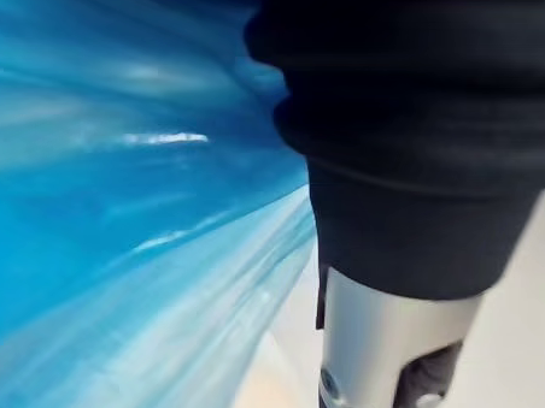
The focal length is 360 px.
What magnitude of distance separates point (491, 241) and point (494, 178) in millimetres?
32

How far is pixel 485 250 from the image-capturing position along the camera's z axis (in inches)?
6.14

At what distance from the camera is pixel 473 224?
0.144 meters

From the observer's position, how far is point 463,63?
0.367 ft

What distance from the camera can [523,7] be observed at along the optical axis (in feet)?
0.342

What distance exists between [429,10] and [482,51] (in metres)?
0.020

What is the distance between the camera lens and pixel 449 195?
5.07 inches

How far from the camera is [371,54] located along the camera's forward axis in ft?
0.262

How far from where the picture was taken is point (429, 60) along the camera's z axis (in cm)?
11.3

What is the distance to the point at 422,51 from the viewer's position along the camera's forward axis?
0.365ft

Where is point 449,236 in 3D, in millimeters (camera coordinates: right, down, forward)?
(66, 12, 145)

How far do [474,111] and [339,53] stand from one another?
0.067 metres

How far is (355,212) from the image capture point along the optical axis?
0.466 ft

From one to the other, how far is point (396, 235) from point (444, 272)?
0.029 meters

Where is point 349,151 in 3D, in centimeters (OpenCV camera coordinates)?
(2.1, -1.5, 10.4)

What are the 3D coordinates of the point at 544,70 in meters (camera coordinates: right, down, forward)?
(0.089, -0.044, 0.126)
